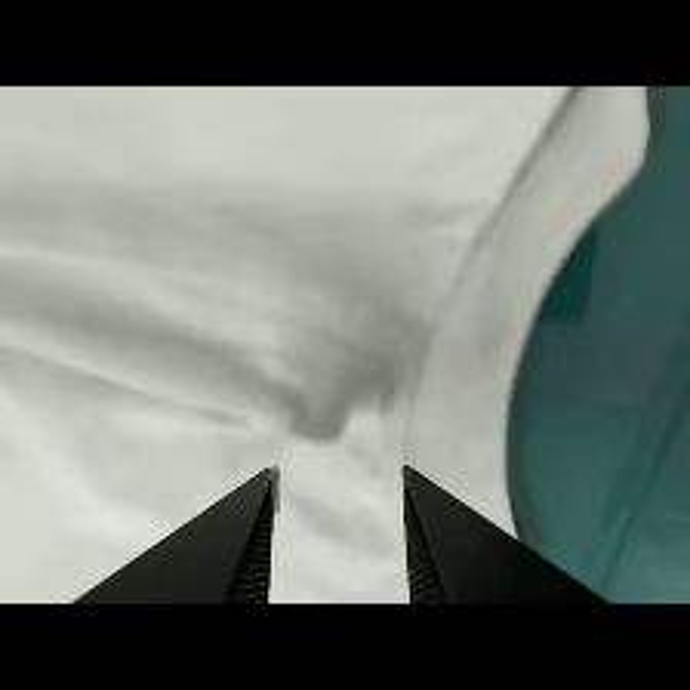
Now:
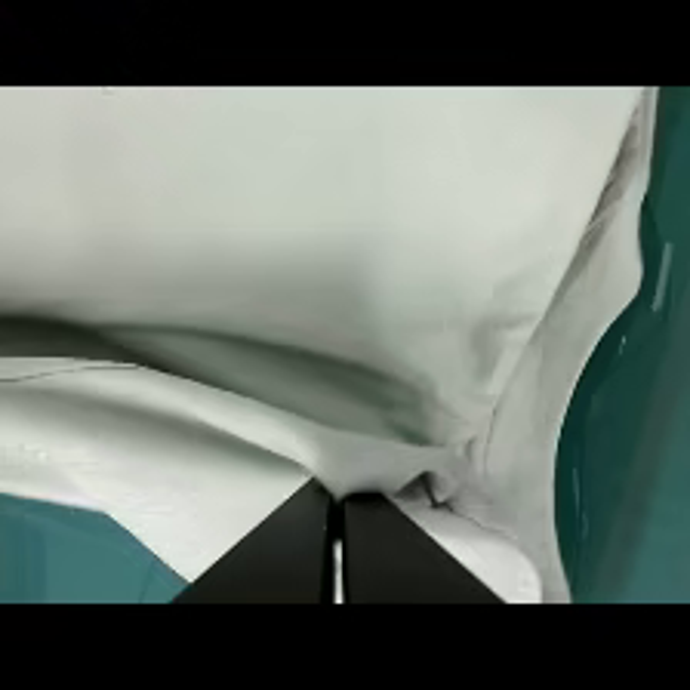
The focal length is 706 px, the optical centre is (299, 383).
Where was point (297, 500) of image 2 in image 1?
on the gripper
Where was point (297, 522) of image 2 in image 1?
on the gripper
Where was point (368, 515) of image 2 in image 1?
on the gripper
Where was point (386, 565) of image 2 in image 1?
on the gripper
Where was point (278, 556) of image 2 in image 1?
on the gripper
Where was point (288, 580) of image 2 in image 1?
on the gripper
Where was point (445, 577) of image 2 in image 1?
on the gripper
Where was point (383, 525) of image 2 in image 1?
on the gripper
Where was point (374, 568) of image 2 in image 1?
on the gripper
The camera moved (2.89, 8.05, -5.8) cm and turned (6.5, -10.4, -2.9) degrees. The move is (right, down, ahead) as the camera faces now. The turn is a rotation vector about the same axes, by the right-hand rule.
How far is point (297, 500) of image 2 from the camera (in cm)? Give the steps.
Match in image 1: it moves with the camera, so can't triangulate
Depth ≈ 14.5 cm
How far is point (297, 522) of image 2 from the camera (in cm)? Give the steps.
Match in image 1: it moves with the camera, so can't triangulate
Depth ≈ 13.3 cm
